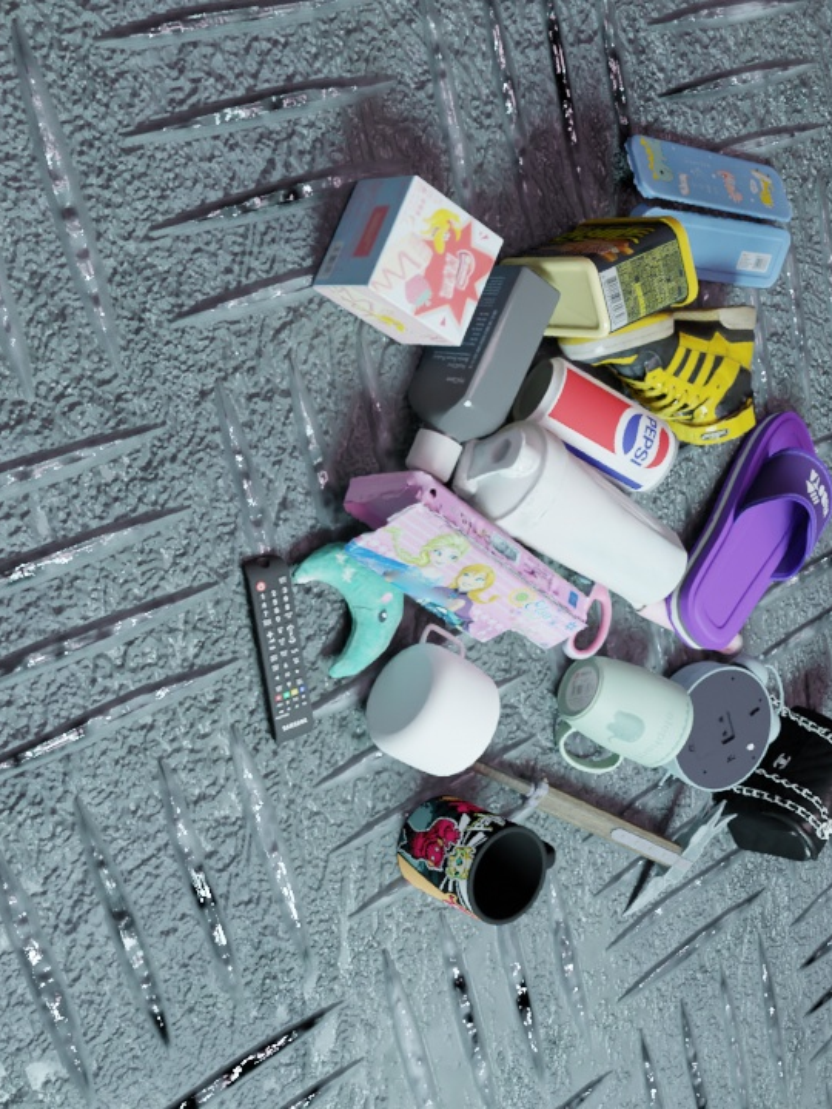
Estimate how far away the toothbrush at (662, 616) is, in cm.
133.4
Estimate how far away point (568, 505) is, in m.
1.124
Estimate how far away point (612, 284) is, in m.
1.118
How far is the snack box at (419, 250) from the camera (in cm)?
105.9
